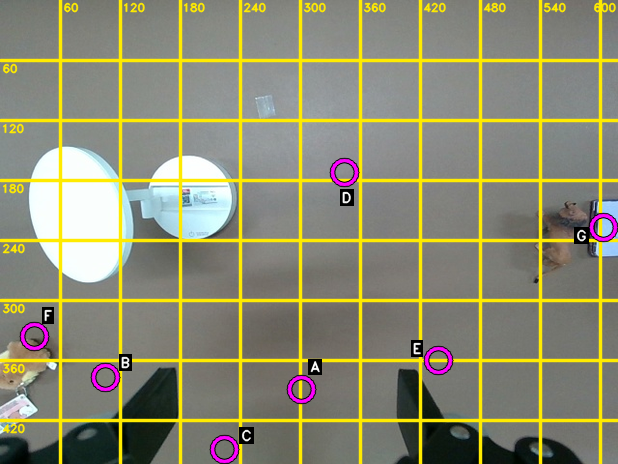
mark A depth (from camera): 0.60m
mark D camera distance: 0.55m
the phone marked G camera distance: 0.56m
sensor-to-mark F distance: 0.59m
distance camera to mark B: 0.60m
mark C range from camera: 0.62m
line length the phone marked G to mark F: 0.89m
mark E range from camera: 0.60m
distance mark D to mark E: 0.33m
